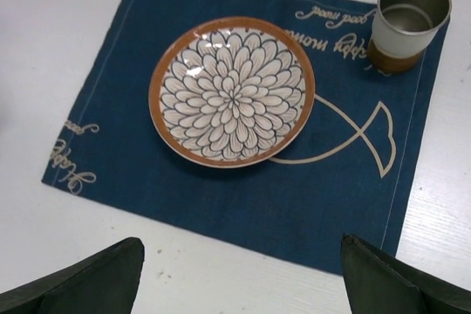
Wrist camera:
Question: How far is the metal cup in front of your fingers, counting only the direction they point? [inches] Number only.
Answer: 14.1

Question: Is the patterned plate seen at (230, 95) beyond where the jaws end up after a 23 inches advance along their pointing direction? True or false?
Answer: false

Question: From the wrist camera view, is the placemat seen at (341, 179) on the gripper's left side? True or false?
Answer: false

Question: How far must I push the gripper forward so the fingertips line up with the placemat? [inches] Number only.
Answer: 8.0

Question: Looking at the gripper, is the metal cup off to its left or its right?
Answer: right

